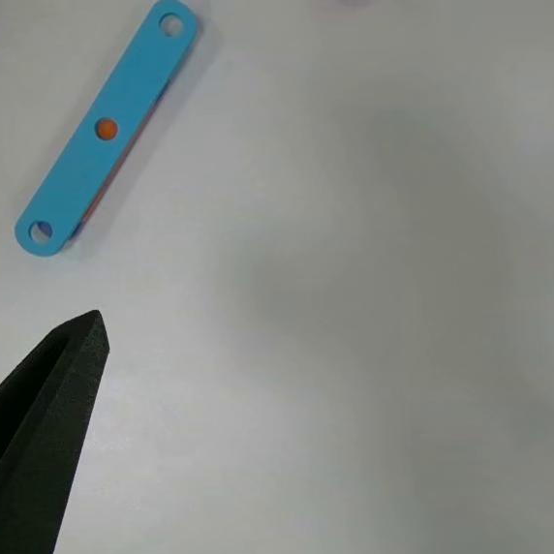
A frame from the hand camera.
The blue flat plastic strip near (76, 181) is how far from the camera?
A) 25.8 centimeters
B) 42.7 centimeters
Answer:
A)
